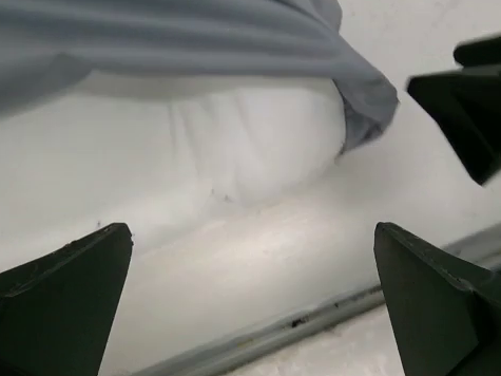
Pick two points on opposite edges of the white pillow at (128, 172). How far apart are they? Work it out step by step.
Physical size ≈ 13.5 cm
Endpoints: (108, 74), (144, 250)
Size in pixels = sqrt((144 - 108)^2 + (250 - 74)^2) = 180 px
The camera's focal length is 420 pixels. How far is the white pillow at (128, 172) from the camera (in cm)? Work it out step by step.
Distance = focal length * physical size / size in pixels = 420 * 13.5 / 180 = 31.5 cm
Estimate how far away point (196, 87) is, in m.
0.32
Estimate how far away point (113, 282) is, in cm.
13.9
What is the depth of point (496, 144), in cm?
21.4
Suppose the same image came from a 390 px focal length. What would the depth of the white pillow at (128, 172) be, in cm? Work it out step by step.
Distance = focal length * physical size / size in pixels = 390 * 13.5 / 180 = 29.2 cm
